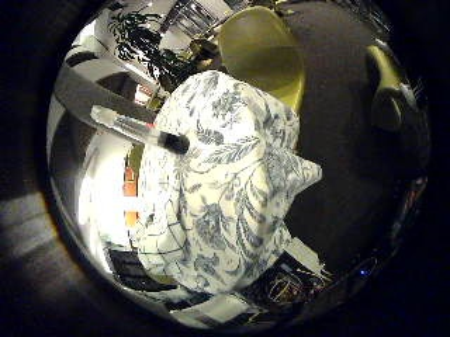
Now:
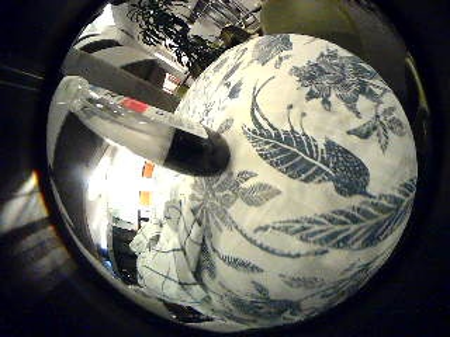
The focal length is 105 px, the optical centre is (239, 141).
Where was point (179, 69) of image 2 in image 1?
[150, 80]
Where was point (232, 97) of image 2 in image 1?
[190, 116]
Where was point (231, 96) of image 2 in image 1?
[190, 115]
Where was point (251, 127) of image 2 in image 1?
[196, 130]
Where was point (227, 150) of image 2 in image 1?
[188, 140]
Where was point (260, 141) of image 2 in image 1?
[199, 134]
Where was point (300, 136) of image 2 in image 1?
[208, 130]
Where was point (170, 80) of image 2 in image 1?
[142, 92]
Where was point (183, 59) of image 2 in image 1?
[155, 73]
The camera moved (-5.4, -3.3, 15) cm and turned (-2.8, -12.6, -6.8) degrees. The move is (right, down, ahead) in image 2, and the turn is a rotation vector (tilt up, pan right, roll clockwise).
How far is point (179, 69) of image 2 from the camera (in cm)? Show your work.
In image 1: (150, 80)
Lens distortion: too large to triangulate
Estimated depth ≈ 304.3 cm
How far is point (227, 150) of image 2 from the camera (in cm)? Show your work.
In image 1: (188, 140)
Lens distortion: small
With the camera's turn undone = (188, 140) rotated by (2.8, 12.6, 6.8) degrees = (215, 131)
Parallax in y = 131 − 150 = -19 px
Pixels from centre = 131 − 141 = -10 px
Depth = (focal length × move down − pixels from centre × move ahead) ÷ parallax = (105 × (-3.3) − (-10) × 15) ÷ (-19) = (-346.5 − (-150)) ÷ (-19) = -196.5 ÷ (-19) = 10.3 cm
